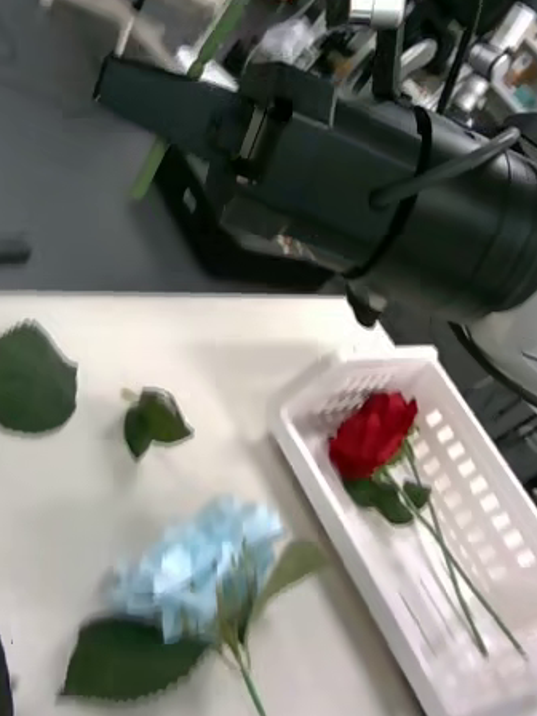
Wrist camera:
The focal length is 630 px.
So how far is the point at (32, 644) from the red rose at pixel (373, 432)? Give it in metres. 0.405 m
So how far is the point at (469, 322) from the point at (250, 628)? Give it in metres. 0.335 m
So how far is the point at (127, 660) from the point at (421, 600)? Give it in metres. 0.368 m
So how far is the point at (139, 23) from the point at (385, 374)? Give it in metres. 2.931 m
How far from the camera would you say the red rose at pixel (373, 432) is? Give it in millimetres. 694 mm
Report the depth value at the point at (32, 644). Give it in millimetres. 403 mm
